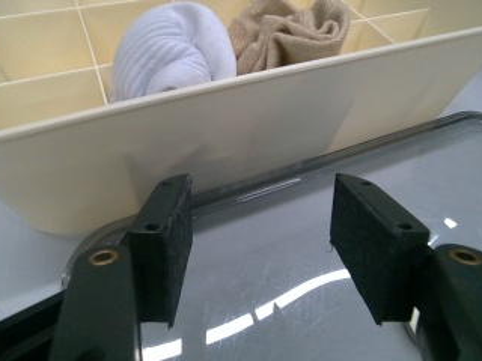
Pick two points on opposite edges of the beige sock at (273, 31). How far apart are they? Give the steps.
Real size ≈ 5.5 cm
Edges: (231, 41), (348, 16)
Size in pixels = √((348 - 231)² + (41 - 16)²) = 120 px
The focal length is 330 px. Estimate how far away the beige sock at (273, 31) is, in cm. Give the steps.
Distance = focal length × real size / size in pixels = 330 × 5.5 / 120 = 15.1 cm
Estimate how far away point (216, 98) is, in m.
0.12
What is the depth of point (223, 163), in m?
0.16
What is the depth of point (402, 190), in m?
0.19
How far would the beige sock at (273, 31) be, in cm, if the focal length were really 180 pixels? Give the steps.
Distance = focal length × real size / size in pixels = 180 × 5.5 / 120 = 8.2 cm
